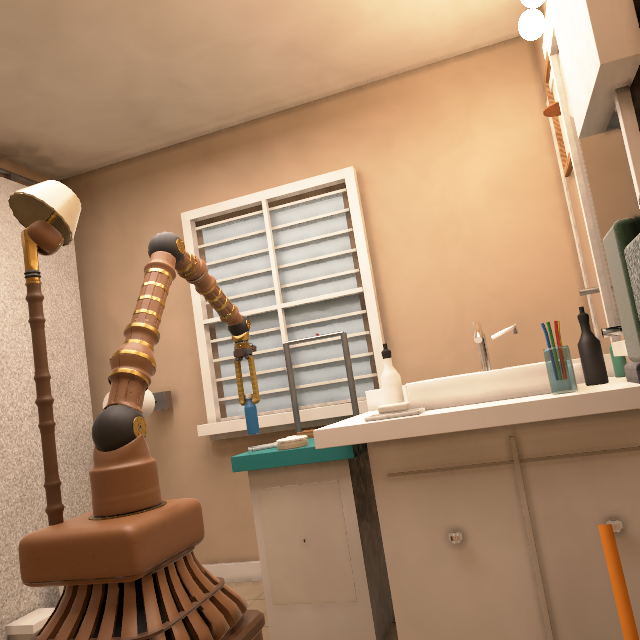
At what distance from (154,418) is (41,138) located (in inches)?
67.30

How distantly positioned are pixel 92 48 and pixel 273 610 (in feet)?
8.07

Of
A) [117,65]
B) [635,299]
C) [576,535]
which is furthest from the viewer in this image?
[117,65]

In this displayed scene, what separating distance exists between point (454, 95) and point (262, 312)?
1.53m

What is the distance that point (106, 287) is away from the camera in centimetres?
365.8

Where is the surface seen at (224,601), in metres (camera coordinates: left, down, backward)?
(0.266, 0.783, -1.627)

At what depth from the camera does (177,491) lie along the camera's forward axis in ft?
11.17

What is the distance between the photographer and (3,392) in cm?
286.8

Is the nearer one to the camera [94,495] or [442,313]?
[94,495]

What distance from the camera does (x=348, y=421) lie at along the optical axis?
205.6 centimetres

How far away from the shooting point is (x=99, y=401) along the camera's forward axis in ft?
11.86

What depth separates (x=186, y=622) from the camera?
148.1 centimetres

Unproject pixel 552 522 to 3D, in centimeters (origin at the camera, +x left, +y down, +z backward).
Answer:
(-67.3, 58.6, -169.3)

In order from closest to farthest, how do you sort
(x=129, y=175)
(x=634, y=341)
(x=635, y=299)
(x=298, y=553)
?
(x=635, y=299)
(x=634, y=341)
(x=298, y=553)
(x=129, y=175)

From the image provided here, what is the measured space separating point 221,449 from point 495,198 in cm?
201.7

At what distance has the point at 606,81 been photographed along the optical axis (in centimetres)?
133.4

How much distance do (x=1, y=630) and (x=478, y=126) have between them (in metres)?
3.30

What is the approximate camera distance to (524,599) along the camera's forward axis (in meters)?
1.70

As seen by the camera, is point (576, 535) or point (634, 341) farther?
point (576, 535)

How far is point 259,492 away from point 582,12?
6.169 feet

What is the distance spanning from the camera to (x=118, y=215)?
3668 mm

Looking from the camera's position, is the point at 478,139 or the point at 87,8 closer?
the point at 87,8

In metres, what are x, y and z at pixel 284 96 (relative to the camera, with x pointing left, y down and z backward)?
(0.195, -1.227, -3.212)
